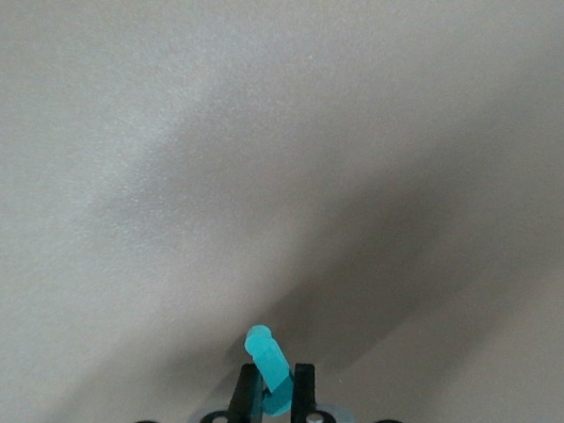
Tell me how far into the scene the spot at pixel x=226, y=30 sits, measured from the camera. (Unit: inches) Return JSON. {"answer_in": 5.9}
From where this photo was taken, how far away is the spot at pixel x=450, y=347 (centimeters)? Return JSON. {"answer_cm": 17.0}
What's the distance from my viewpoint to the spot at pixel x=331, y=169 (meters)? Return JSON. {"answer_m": 0.159}
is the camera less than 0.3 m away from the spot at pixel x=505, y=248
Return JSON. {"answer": true}
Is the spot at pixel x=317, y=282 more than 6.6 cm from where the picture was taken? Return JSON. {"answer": true}
